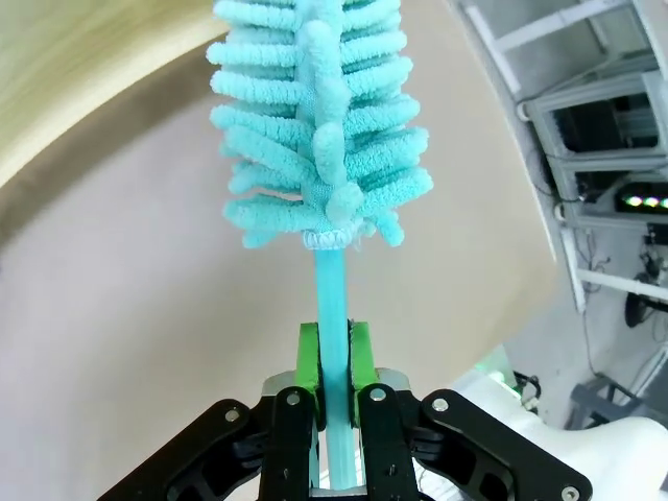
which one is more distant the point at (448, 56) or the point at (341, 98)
The point at (448, 56)
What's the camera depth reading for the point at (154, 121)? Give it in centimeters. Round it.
30cm
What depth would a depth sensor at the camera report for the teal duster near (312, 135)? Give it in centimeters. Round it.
10cm
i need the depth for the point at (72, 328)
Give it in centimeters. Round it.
31cm
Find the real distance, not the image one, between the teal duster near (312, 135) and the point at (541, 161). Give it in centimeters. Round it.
168cm
